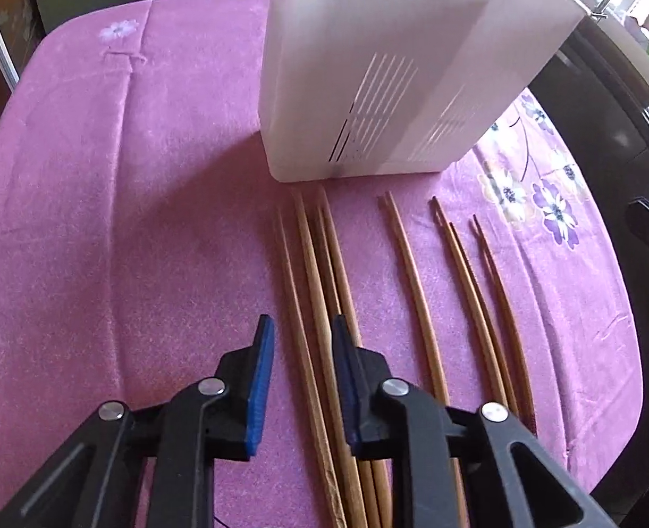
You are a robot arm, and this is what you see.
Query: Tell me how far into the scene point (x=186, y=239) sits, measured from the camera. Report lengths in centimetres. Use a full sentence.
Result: Along the camera's viewing axis, point (x=186, y=239) is 16.0 cm out.
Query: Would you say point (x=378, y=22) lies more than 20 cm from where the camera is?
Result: no
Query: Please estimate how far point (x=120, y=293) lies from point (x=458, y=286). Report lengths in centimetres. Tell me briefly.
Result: Straight-line distance, point (x=120, y=293) to point (x=458, y=286): 19.2 cm.
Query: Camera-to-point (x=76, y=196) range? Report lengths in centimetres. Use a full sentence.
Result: Seen from the camera, point (x=76, y=196) lies at a depth of 14.9 cm.
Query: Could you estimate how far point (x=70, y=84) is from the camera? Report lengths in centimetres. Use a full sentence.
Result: Point (x=70, y=84) lies at roughly 17.4 cm from the camera.
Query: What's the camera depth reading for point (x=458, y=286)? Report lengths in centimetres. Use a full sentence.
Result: Along the camera's viewing axis, point (x=458, y=286) is 19.2 cm out.
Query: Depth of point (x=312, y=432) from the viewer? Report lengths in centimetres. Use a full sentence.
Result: In this image, the depth of point (x=312, y=432) is roughly 14.3 cm.
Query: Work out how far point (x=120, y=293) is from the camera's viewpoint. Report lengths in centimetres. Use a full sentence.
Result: From where the picture was taken, point (x=120, y=293) is about 14.1 cm away.
